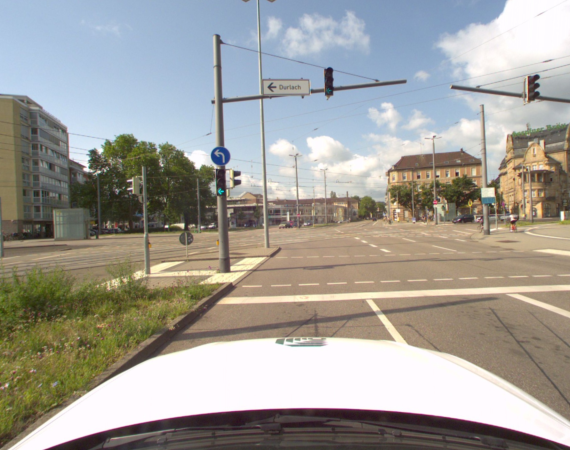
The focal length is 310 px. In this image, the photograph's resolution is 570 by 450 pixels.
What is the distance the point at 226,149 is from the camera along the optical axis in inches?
378

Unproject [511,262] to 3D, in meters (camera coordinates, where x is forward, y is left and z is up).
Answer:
(10.50, -7.88, -1.28)

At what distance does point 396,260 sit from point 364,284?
16.4 ft

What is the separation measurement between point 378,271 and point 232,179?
523cm

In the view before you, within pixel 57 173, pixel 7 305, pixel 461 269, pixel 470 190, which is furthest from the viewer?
pixel 470 190

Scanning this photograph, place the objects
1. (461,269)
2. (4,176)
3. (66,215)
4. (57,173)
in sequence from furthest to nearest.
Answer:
(57,173), (4,176), (66,215), (461,269)

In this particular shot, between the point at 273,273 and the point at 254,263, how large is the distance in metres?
2.34

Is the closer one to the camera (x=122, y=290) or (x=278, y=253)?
(x=122, y=290)

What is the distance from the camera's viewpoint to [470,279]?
25.2ft

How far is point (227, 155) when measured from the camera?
9641 mm

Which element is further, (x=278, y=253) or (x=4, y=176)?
(x=4, y=176)

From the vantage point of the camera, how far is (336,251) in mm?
15702

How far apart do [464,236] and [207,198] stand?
207 feet

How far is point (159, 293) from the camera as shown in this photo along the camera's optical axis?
647 centimetres

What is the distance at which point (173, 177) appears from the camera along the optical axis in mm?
65440

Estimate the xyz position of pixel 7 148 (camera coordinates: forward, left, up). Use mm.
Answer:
(50901, 43910, 12068)

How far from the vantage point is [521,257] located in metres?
11.9

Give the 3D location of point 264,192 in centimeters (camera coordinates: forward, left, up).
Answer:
(1699, 107, 179)

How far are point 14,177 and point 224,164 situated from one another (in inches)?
2321

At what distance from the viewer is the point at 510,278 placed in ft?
25.1

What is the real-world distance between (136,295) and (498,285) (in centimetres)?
782

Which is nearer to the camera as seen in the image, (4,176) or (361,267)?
(361,267)

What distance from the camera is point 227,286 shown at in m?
7.11
